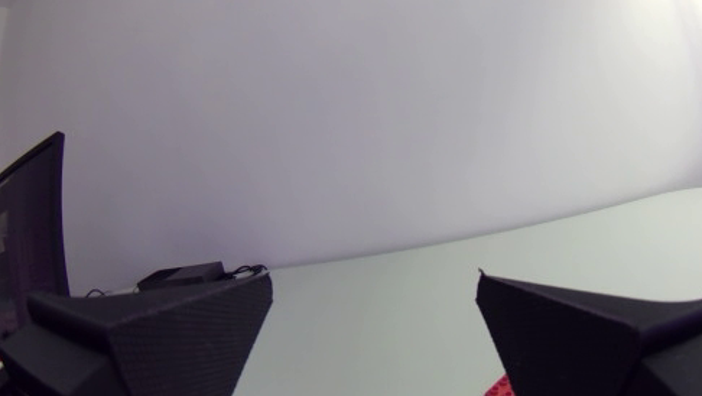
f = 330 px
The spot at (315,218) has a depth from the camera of 0.825 meters.
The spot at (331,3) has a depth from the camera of 0.716 meters.
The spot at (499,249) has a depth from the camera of 0.637 meters.
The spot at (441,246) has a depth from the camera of 0.750 meters.
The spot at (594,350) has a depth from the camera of 0.047 meters.
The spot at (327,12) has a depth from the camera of 0.722 meters.
